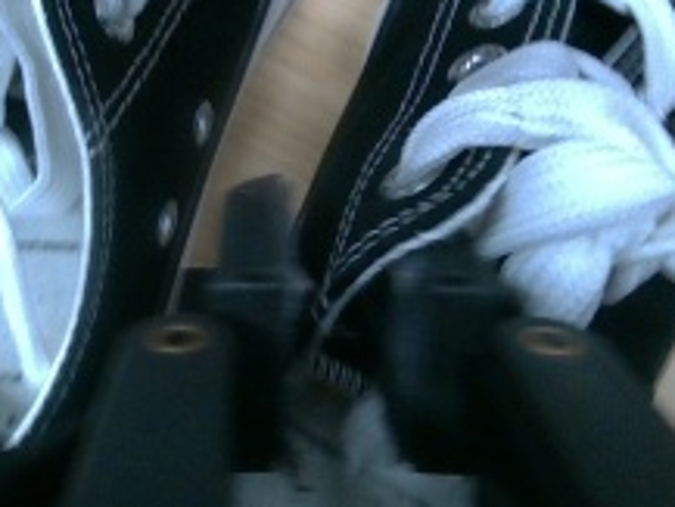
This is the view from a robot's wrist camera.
* **the spot at pixel (430, 26) camera range (centimeters):** 11
* **the spot at pixel (259, 272) camera depth (centimeters):** 9
* **camera depth of the spot at pixel (35, 20) (centimeters):** 10
* **the spot at pixel (461, 197) distance to camera (centimeters):** 9
* **Distance (the spot at pixel (430, 26), the spot at pixel (94, 110)) (centimeters):** 6
* **the spot at pixel (452, 399) distance to camera (centimeters):** 8
* **the spot at pixel (163, 135) depth estimate (centimeters):** 12
* **the spot at pixel (94, 110) depth (from camera) (centimeters):** 10
